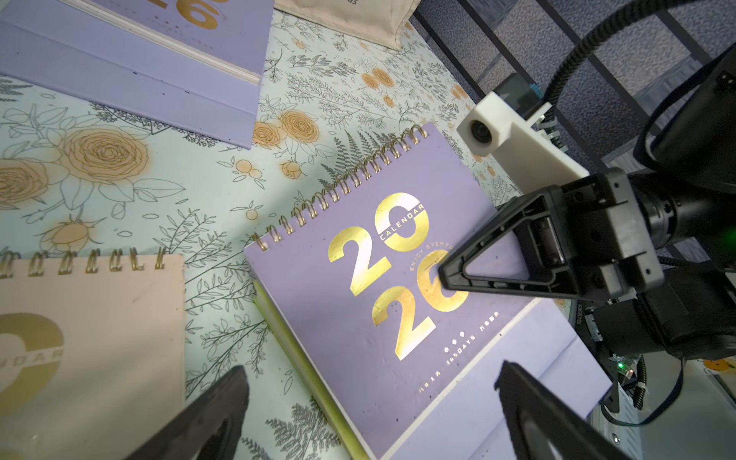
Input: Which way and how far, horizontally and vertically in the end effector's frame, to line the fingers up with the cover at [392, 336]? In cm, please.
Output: Move the gripper 1.2 centimetres to the right and 3.6 centimetres down.
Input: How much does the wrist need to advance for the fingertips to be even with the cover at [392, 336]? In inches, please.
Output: About 1.9 inches.
